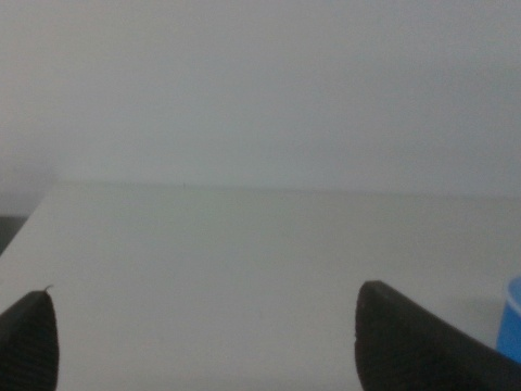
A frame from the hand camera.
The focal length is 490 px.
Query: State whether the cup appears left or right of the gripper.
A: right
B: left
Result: A
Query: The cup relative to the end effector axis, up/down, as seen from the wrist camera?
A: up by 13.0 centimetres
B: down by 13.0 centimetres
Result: B
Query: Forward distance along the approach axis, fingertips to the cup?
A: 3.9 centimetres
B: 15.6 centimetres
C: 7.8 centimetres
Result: B
